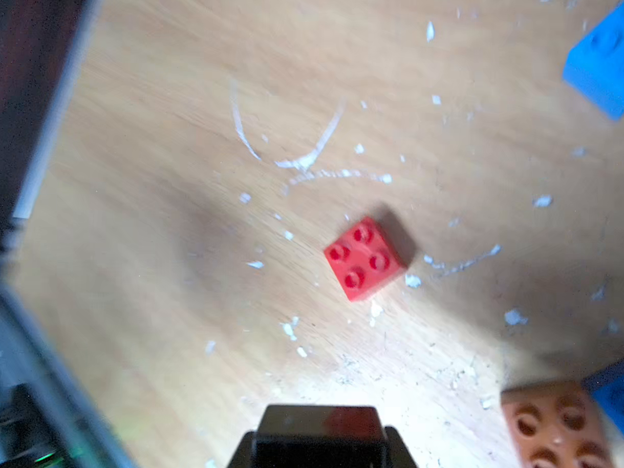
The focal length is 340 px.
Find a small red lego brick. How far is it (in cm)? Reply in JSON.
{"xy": [362, 256], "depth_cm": 18.1}
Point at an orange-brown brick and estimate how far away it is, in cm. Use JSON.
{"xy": [553, 416], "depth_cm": 13.6}
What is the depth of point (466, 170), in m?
0.18
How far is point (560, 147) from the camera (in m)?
0.16
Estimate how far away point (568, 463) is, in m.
0.13
